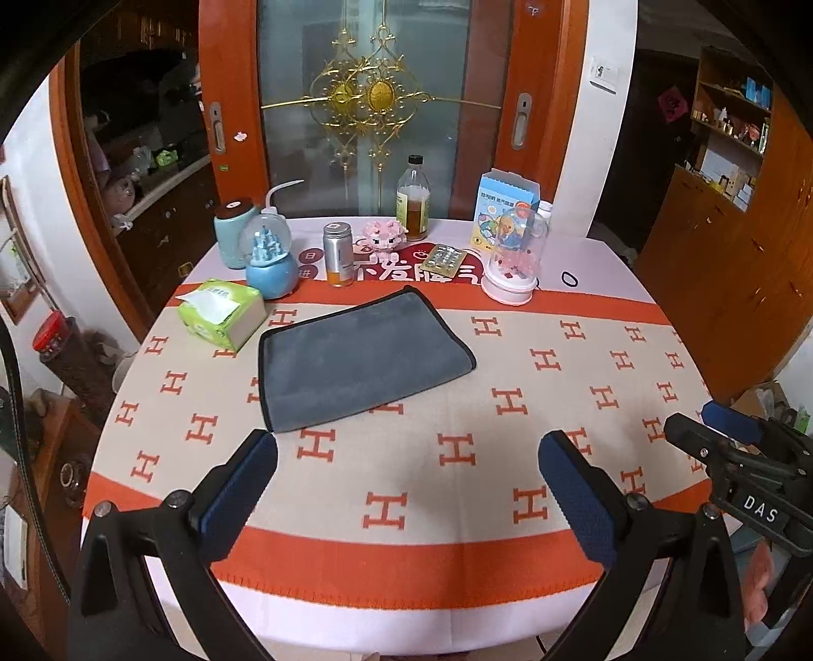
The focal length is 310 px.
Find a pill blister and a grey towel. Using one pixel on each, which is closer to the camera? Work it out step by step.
Pill blister: pixel (445, 260), depth ≈ 63.8 cm
Grey towel: pixel (356, 356), depth ≈ 44.4 cm
Depths: 44.4 < 63.8
Answer: grey towel
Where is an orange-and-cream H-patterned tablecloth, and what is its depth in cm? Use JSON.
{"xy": [458, 448], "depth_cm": 36.9}
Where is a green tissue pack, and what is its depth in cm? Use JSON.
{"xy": [224, 316], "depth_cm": 41.6}
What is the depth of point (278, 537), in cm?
27.9
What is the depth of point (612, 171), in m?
2.401
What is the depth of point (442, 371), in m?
0.425
